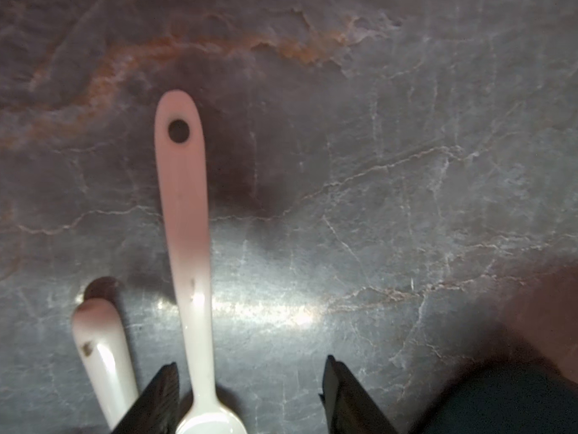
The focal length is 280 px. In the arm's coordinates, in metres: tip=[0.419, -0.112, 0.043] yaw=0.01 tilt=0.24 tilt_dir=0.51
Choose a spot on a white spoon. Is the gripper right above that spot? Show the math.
White spoon: at (184, 210)
Spot straight below the gripper: (239, 319)
Gap right in the image ~ -0.017 m
Gap up in the image ~ 0.051 m
Image right, in the arm's axes = (cos(yaw), sin(yaw)) = (cos(0.01), sin(0.01)) = (1.000, 0.010)
Image up, in the arm's axes = (-sin(yaw), cos(yaw)) = (-0.010, 1.000)
Move = gap right * image right + gap up * image up = -0.017 * (1.000, 0.010) + 0.051 * (-0.010, 1.000) = (-0.018, 0.051) m
Goal = tip + move = (0.419, -0.112) + (-0.018, 0.051) = (0.401, -0.061) m
Length of the move = sqrt((-0.018)**2 + 0.051**2) = 0.054 m
Lined up (within 0.02 m)? 0.054 >= 0.02, so no
